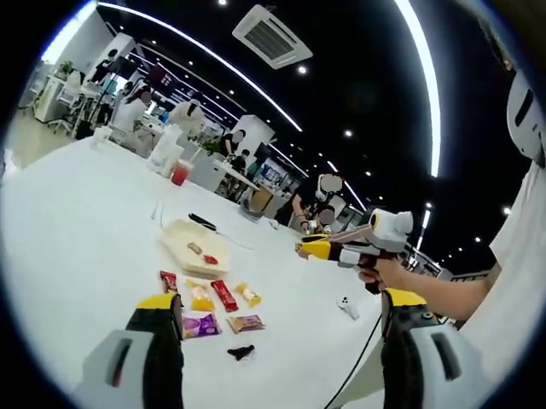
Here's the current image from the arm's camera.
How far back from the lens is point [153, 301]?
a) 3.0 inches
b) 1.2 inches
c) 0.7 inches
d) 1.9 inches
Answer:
a
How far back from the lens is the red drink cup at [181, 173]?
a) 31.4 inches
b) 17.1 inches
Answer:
a
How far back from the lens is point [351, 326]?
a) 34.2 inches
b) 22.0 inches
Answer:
b
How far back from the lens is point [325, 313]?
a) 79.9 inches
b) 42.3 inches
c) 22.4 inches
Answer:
c
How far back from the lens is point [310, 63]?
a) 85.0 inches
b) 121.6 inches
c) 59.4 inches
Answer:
a
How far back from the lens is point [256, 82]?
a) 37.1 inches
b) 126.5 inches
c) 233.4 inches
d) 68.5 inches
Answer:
b
